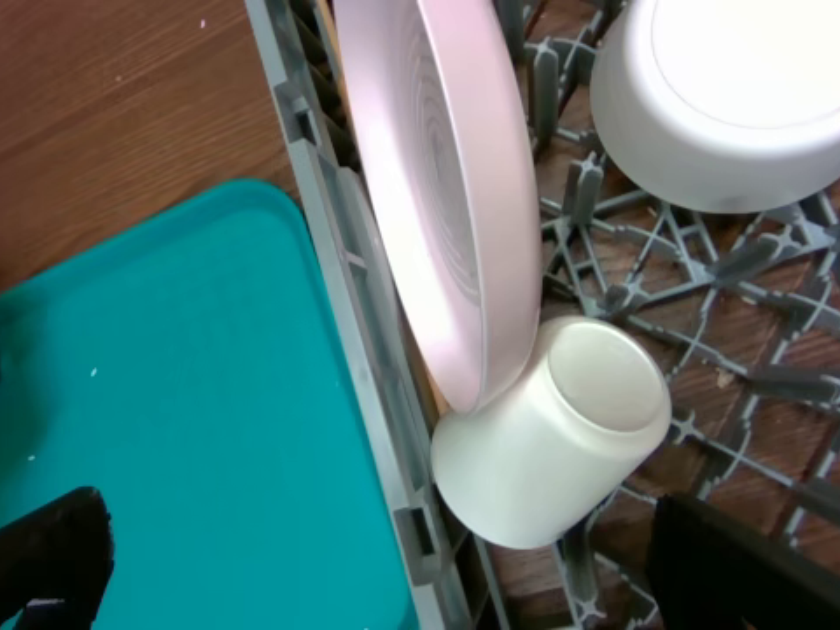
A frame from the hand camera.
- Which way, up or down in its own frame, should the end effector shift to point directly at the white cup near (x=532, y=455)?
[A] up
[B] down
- B
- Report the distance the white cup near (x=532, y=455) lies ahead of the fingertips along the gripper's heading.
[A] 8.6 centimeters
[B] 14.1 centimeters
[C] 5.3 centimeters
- A
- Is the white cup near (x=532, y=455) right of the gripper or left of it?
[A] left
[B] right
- B
